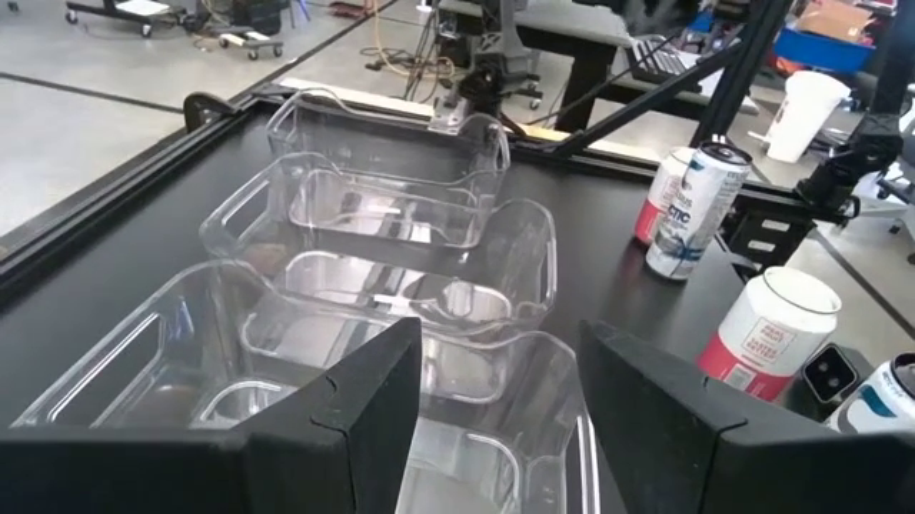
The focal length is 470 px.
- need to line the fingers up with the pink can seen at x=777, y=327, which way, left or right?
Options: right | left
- right
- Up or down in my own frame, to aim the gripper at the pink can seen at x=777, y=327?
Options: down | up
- down
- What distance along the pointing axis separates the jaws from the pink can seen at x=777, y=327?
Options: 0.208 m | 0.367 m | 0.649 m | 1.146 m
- 0.208 m
